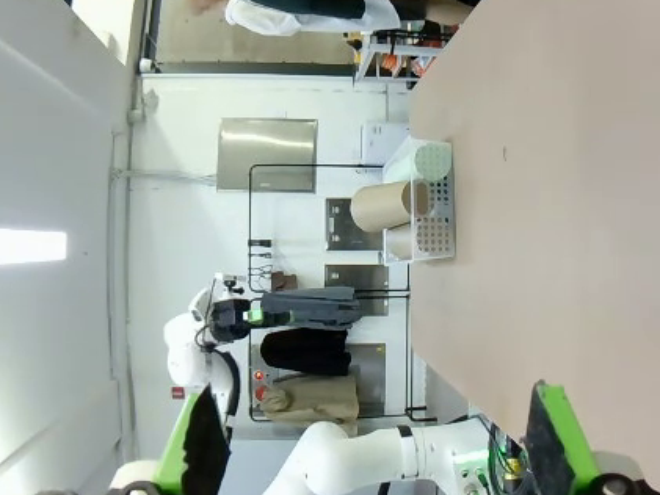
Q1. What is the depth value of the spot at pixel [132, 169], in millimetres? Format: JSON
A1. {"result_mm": 4107}

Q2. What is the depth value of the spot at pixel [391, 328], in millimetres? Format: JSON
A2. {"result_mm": 4273}

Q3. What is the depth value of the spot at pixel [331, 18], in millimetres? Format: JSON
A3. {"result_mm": 2122}

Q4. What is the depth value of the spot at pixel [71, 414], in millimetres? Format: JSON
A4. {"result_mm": 3082}

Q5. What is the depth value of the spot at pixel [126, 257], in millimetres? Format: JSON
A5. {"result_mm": 4085}

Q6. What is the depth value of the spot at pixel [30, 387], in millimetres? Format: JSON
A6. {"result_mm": 2596}

